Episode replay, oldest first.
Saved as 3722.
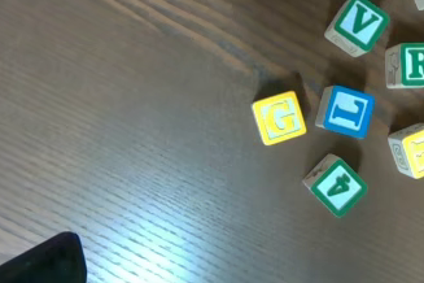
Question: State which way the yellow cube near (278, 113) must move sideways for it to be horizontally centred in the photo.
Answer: Left.

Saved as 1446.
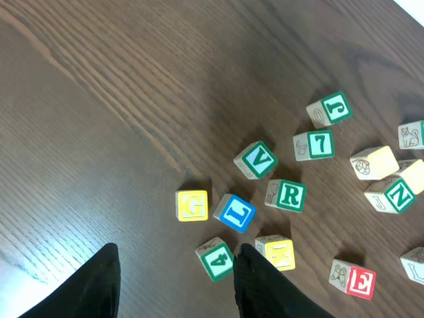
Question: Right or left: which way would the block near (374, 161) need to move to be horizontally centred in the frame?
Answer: Left.

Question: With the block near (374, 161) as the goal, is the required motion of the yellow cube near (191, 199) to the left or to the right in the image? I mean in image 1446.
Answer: Right.

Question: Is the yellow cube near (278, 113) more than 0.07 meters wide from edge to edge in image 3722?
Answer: No.

